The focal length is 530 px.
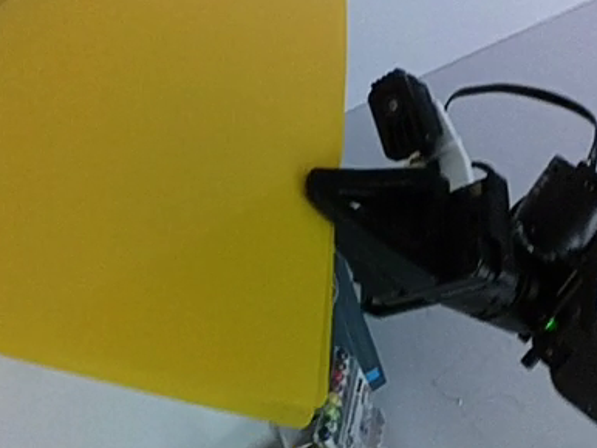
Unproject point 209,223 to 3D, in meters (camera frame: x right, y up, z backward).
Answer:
(-0.036, 0.000, -0.212)

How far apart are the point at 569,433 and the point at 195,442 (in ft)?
1.57

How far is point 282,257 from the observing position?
0.726 ft

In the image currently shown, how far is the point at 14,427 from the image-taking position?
0.23m

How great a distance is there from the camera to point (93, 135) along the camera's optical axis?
20.4cm

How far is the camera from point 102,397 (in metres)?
0.30

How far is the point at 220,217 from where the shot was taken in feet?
0.71

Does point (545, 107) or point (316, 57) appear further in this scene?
point (545, 107)

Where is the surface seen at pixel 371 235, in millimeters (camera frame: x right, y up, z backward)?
(35, -5, -247)

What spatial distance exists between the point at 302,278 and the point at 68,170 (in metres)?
0.10

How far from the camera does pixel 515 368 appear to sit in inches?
24.21

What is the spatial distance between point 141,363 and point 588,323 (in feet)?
0.85

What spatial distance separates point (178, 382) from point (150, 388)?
10mm

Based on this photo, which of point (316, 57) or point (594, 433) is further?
point (594, 433)

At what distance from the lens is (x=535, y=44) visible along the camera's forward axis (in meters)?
0.68

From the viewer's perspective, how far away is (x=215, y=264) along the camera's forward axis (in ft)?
0.67

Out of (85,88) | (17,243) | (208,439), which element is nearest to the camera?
(17,243)

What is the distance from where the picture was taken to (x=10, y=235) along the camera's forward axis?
0.17 m

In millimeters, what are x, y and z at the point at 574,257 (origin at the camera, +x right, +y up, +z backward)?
(172, -20, -297)

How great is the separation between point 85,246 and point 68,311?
0.03 metres

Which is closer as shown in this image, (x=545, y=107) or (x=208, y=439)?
(x=208, y=439)

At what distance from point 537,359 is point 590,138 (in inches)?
17.37

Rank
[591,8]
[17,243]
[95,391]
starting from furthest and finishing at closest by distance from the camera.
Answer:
1. [591,8]
2. [95,391]
3. [17,243]
